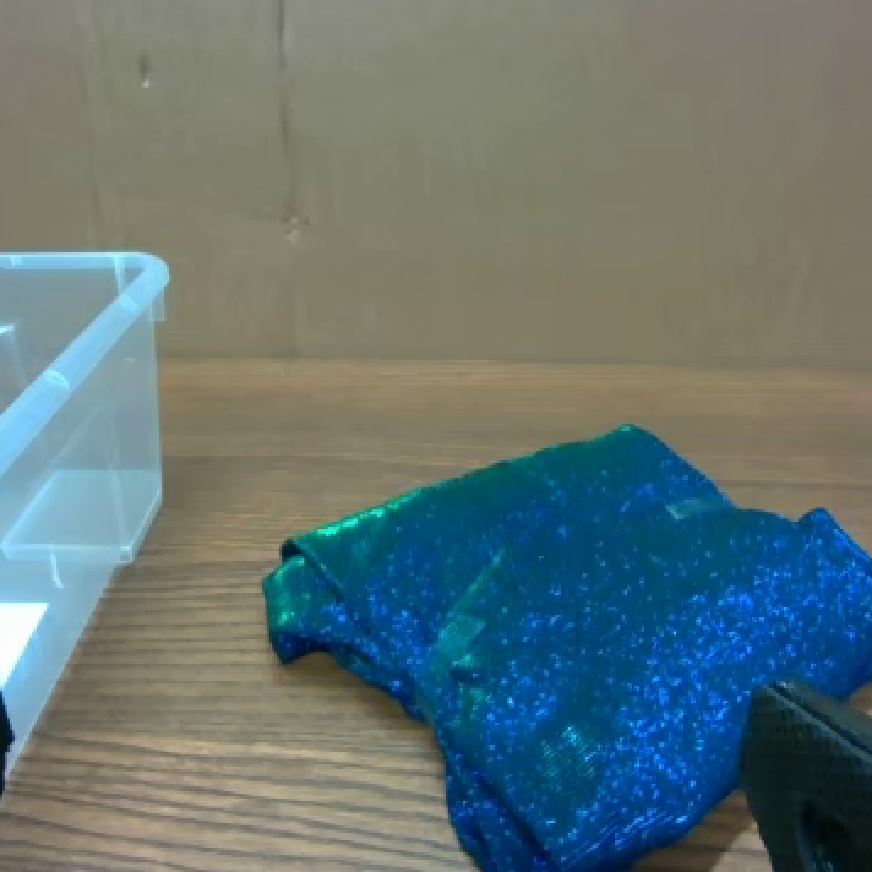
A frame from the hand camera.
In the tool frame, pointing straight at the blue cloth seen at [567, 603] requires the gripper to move down.
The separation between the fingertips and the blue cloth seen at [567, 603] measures 242mm.
